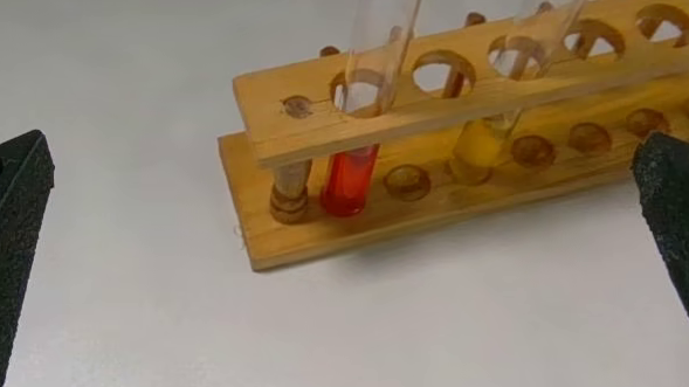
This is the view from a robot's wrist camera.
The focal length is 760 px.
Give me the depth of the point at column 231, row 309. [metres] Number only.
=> 0.31
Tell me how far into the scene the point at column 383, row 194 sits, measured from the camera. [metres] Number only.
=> 0.33
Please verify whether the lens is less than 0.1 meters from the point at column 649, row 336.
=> no
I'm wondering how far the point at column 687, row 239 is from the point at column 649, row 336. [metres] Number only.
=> 0.22
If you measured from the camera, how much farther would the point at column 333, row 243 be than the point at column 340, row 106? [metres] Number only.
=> 0.06
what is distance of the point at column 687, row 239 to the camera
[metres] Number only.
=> 0.12
